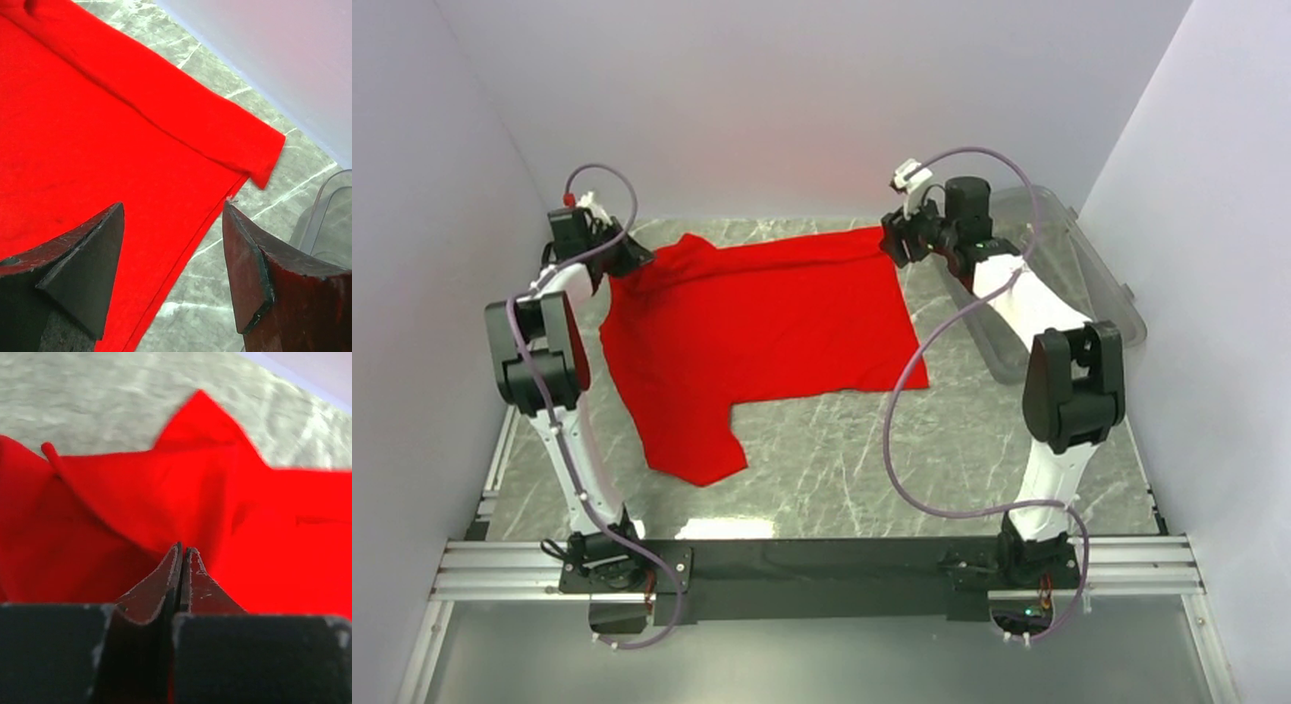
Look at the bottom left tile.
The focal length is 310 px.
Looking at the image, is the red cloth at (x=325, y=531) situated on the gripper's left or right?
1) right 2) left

1) right

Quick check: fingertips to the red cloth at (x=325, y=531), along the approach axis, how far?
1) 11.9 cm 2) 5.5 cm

1) 11.9 cm

